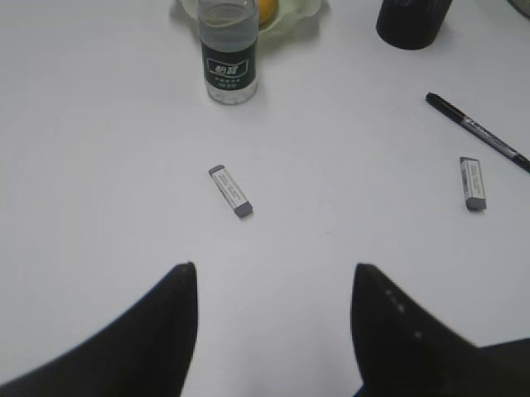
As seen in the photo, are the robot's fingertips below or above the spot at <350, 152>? Below
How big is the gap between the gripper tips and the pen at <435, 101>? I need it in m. Approx. 0.411 m
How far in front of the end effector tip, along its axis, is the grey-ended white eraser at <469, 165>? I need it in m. Approx. 0.293 m
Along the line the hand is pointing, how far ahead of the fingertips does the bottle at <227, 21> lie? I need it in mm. Approx. 299 mm
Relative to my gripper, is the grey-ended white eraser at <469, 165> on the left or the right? Right
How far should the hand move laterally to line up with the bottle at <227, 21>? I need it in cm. 3.9 cm to the left
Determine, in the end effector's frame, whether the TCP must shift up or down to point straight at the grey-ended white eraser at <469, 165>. Down
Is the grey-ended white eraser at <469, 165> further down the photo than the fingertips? No
